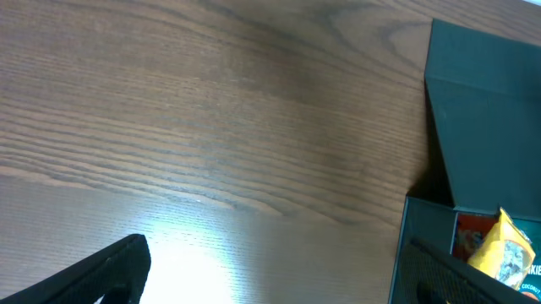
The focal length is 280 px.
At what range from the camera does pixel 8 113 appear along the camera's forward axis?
0.944 ft

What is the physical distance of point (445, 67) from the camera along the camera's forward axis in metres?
0.37

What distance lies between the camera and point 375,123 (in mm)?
358

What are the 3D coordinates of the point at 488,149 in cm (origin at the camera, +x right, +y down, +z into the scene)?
(26.5, -0.5, 33.4)

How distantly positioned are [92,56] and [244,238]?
0.885 feet

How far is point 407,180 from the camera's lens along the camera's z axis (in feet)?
1.21

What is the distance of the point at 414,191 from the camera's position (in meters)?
0.37

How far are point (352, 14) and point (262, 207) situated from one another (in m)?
0.27

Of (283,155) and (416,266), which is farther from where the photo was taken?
(283,155)

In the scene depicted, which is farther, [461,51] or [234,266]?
[461,51]

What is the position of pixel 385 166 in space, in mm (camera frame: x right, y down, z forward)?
(150, 19, 362)

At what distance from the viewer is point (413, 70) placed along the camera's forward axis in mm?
365

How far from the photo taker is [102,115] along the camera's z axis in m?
0.30

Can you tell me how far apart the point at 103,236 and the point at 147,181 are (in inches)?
3.08

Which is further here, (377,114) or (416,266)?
(377,114)

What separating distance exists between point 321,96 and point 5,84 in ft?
1.14

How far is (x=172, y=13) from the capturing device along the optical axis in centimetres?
31.2
